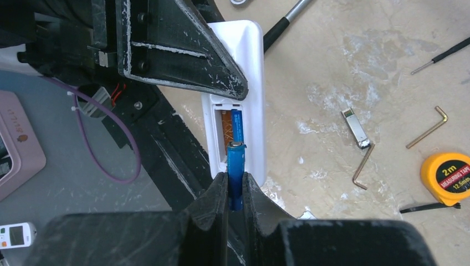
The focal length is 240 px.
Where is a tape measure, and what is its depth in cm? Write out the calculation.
Pixel: (446, 166)
Edges: (445, 153), (445, 204)
Apparent size = 204 - 153 = 51 px
True size ≈ 6.2 cm
Depth = focal length * true size / apparent size = 240 * 6.2 / 51 = 29.2 cm
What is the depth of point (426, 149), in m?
0.310
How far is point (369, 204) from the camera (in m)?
0.328
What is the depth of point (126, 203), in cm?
42.7
